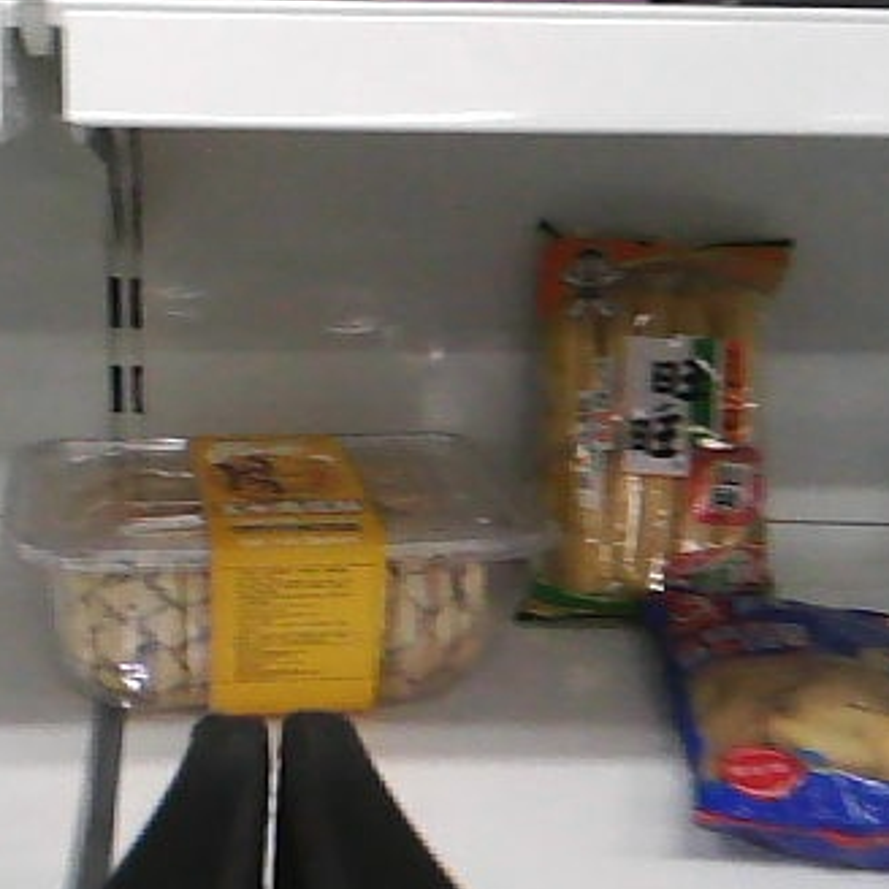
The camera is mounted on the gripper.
The yellow label at (x=296, y=532) is positioned to the gripper's right.
To be level with the yellow label at (x=296, y=532), the gripper must still advance 39.6 centimeters.
